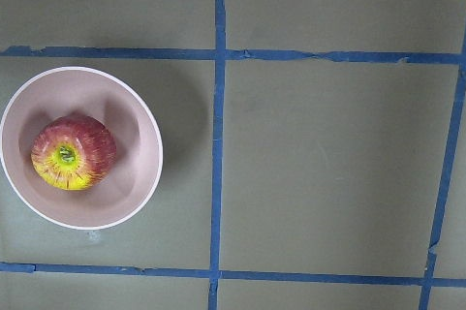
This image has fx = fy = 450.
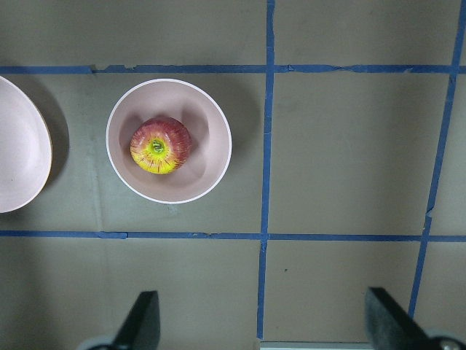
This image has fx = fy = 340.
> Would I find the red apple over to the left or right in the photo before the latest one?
Left
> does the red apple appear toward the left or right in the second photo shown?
Left
